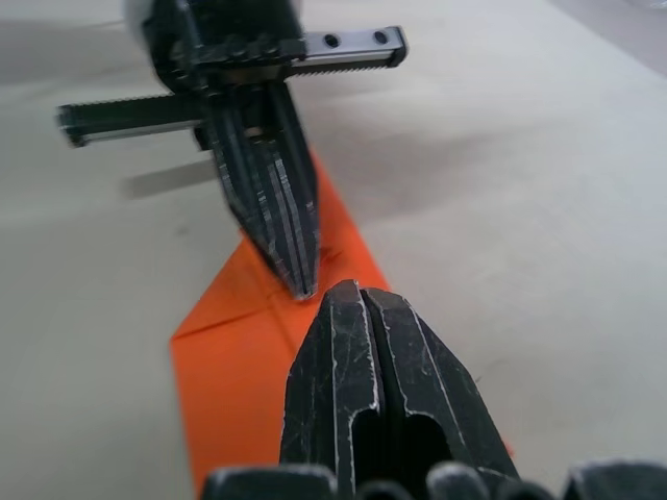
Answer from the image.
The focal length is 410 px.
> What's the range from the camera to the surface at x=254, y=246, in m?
Approx. 0.135 m
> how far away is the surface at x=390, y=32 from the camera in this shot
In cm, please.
Approx. 14.7 cm
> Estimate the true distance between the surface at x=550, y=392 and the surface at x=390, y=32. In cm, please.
Approx. 12.9 cm
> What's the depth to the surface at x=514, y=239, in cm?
Approx. 14.6 cm
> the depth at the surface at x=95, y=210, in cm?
Approx. 14.9 cm
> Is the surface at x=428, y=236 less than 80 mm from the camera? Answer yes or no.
No
